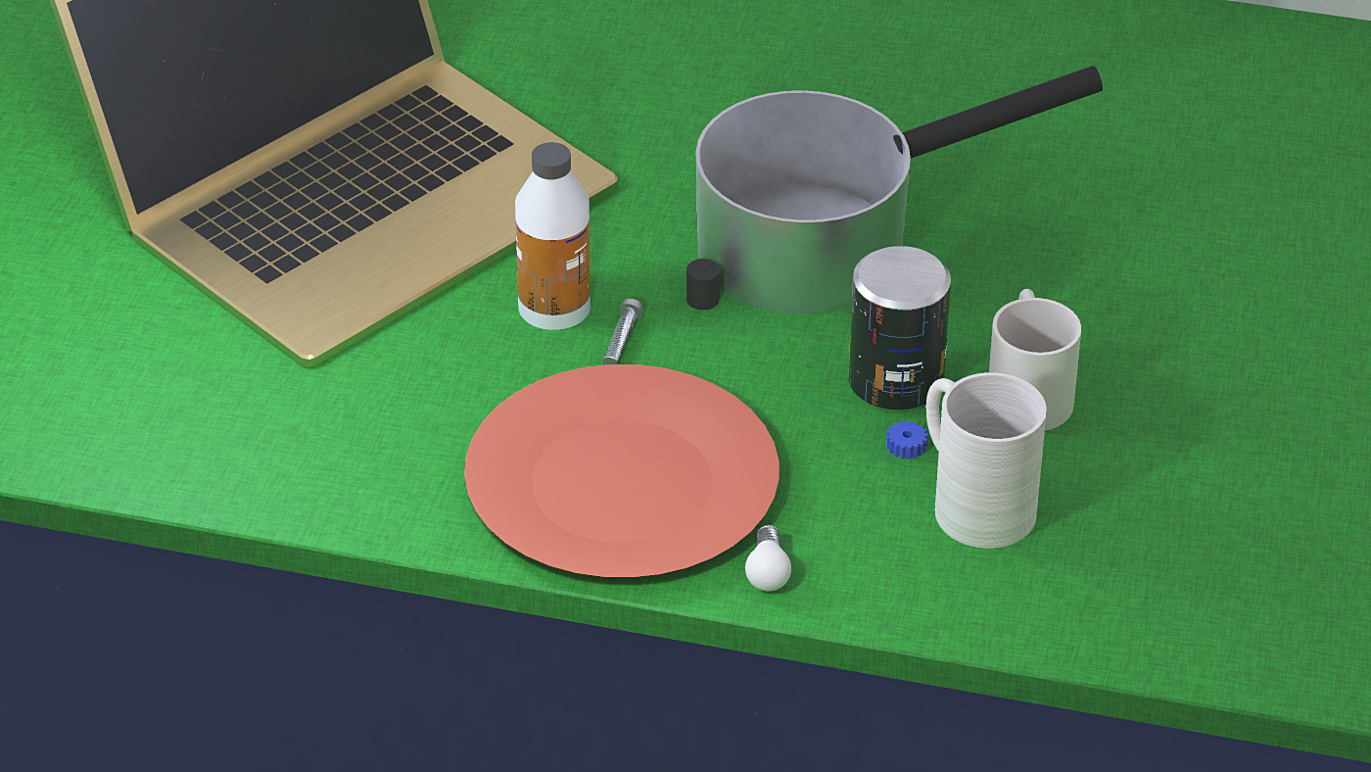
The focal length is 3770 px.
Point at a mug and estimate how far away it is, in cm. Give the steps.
Location: (987, 457)
Opposite edges: (986, 372), (986, 547)
Apparent size = 547 - 372 = 175 px
Actual size ≈ 12.9 cm
Depth = focal length * actual size / apparent size = 3770 * 12.9 / 175 = 277.9 cm
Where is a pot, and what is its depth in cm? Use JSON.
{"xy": [823, 180], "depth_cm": 309.4}
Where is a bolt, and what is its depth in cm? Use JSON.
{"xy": [623, 329], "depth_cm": 294.3}
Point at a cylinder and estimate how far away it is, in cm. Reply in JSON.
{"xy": [702, 284], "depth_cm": 296.6}
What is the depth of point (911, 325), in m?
2.833
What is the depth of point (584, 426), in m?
2.873
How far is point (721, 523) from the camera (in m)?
2.782
